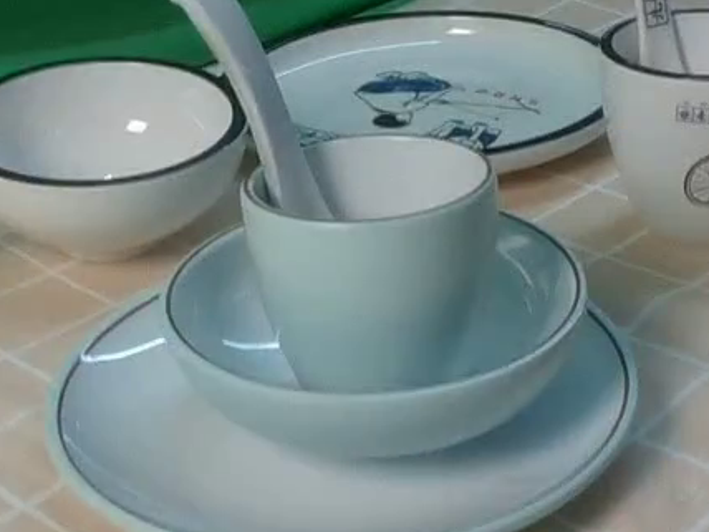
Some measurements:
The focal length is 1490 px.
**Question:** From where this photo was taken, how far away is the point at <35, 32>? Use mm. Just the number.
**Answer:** 717

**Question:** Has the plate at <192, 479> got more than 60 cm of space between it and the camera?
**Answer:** nope

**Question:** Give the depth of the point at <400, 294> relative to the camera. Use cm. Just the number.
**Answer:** 40.9

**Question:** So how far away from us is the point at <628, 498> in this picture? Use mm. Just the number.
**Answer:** 432

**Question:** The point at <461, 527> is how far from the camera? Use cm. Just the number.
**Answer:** 41.0

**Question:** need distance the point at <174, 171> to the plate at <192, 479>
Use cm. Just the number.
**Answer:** 14.1

